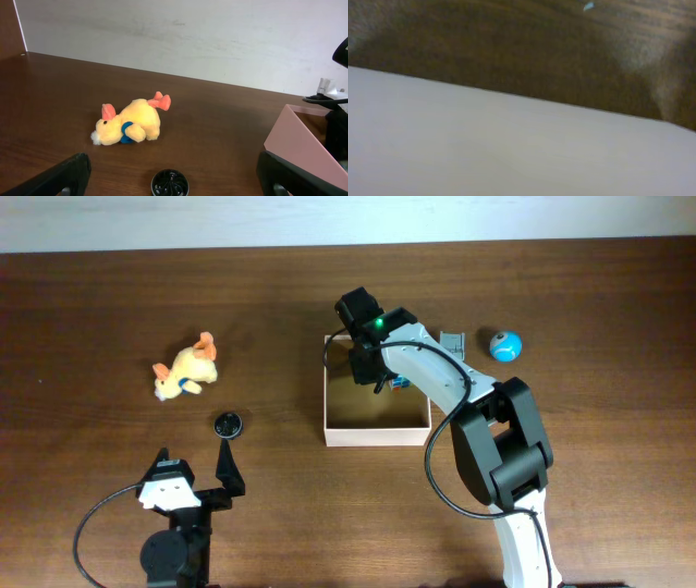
I'd like the distance from the camera to the spot at pixel 662,35. In cm, please. No need to be exact. About 11 cm.
What's the spatial distance between the spot at pixel 660,31 and the spot at pixel 497,72? In cm, please. No need to be exact. Straight line: 9 cm.
From the camera, how far is the spot at pixel 524,14? In cm, please. No need to be exact. Looks like 10 cm.
From where this photo was taken, how far away is the spot at pixel 391,70? In cm, please. No need to be exact. Around 10 cm.
What's the z-distance of the spot at pixel 660,31 from the camera? In cm, please. No need to be exact. Its depth is about 11 cm.
How distant is the spot at pixel 662,35 from the spot at pixel 524,14? In cm, please. No need to be exact. I get 8 cm.
From the spot at pixel 554,5, how far is the spot at pixel 391,70? In cm, please. No need to be exact. Close to 9 cm.
At what distance from the camera does the spot at pixel 497,72 appear? In cm, please. No need to be exact. It's 11 cm away.
